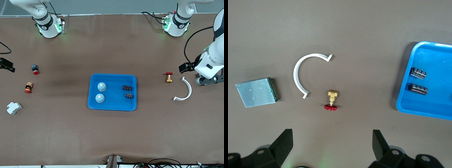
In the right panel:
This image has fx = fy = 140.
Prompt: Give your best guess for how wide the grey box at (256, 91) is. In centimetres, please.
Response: Around 13.3 centimetres, I'd say.

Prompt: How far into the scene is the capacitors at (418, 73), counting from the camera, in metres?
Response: I'd say 0.466 metres.

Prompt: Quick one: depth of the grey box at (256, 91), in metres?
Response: 0.508 metres.

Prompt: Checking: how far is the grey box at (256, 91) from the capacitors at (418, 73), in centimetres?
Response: Roughly 59.0 centimetres.

